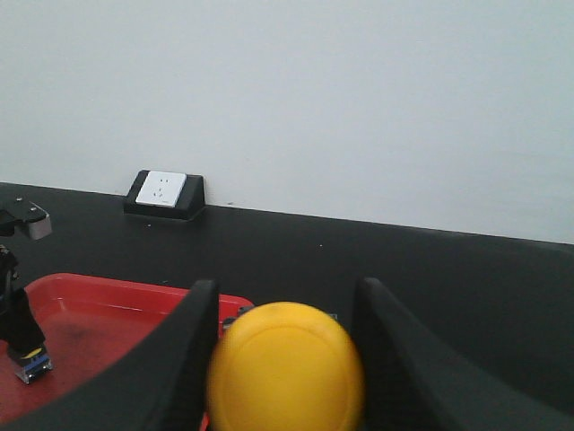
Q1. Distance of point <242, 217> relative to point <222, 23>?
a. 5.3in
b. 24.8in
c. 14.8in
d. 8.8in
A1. c

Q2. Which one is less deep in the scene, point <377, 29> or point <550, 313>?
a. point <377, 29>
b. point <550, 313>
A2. b

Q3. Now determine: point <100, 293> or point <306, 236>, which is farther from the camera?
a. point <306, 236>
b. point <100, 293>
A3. a

